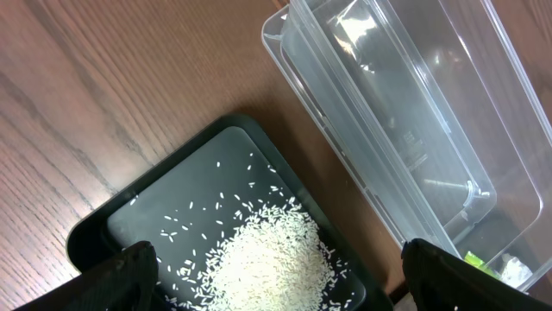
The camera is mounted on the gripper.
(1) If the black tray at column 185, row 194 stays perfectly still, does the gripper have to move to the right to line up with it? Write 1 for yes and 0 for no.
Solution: 0
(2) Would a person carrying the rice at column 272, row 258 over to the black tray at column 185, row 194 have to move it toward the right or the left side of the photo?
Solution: left
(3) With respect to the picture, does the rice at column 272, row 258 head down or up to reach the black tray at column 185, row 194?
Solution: up
